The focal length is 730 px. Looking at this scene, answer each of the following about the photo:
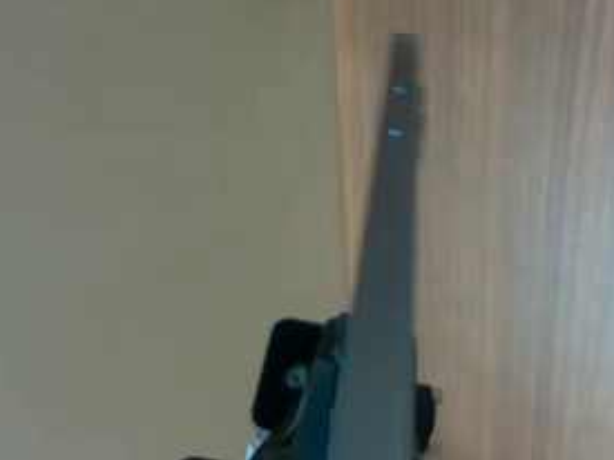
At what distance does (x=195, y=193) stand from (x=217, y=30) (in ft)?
0.426

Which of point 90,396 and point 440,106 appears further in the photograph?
point 90,396

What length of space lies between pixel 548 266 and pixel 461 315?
129 mm

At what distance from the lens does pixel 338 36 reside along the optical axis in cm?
60.4

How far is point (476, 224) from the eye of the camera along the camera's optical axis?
55.8 centimetres

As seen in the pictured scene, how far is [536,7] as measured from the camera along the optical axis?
0.429m

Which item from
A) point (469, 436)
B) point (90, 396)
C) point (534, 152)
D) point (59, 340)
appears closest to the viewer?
point (534, 152)

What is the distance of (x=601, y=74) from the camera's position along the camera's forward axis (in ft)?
1.348

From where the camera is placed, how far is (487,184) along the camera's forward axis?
52.9 cm

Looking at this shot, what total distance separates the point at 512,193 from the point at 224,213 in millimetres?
239

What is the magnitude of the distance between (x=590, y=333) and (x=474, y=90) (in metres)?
0.191

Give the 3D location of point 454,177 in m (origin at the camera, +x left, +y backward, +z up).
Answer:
(-0.115, -0.559, 0.041)

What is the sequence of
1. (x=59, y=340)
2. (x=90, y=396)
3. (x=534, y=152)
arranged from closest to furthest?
(x=534, y=152)
(x=59, y=340)
(x=90, y=396)

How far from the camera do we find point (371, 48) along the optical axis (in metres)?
0.578

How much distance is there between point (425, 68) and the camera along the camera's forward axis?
0.535 m

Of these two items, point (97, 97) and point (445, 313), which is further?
point (445, 313)

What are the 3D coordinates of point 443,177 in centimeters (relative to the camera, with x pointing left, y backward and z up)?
(-10.8, -56.9, 4.2)

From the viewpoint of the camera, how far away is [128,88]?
512 millimetres

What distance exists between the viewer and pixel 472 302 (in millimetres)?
605

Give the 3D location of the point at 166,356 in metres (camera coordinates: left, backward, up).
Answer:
(0.121, -0.637, -0.109)

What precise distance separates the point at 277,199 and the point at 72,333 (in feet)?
0.661

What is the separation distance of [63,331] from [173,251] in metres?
0.103

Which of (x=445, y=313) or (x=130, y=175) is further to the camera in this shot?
(x=445, y=313)
